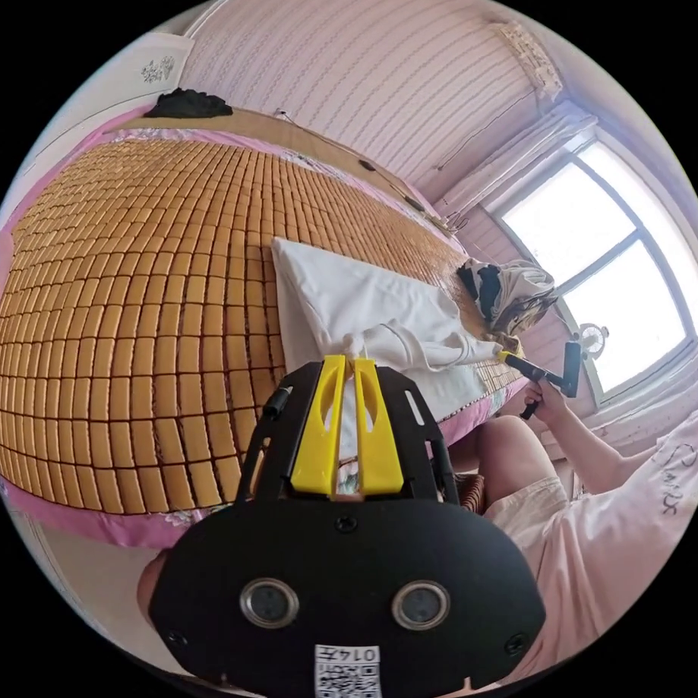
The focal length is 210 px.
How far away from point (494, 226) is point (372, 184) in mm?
1735

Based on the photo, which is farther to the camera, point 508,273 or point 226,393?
point 508,273

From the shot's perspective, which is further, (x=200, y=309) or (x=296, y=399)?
(x=200, y=309)

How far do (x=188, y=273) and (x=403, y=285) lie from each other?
1.356 ft

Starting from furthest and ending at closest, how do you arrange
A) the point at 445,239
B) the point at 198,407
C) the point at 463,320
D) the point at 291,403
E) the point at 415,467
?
the point at 445,239, the point at 463,320, the point at 198,407, the point at 291,403, the point at 415,467

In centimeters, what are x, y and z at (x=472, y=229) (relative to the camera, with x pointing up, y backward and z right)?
(134.7, -195.0, 136.3)

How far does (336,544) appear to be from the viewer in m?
0.04

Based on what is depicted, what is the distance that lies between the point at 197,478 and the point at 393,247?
0.70 m

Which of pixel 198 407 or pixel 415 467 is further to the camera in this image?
pixel 198 407

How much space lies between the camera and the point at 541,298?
2.174 feet

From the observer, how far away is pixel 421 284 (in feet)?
1.74

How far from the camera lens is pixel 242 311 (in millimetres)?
246

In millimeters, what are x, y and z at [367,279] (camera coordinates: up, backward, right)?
(134, -399, 34)

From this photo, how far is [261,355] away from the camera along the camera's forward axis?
235 millimetres

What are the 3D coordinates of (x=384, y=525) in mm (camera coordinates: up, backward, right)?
(-45, -43, 9)

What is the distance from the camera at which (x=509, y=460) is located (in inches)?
15.31

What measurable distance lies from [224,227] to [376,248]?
1.263 ft

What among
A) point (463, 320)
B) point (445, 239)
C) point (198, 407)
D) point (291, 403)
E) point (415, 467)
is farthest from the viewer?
point (445, 239)

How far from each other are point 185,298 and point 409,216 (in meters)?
1.12

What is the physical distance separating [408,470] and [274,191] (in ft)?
1.90

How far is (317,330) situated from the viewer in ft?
0.82

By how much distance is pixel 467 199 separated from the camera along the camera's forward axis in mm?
1721

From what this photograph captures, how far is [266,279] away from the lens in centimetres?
28.7
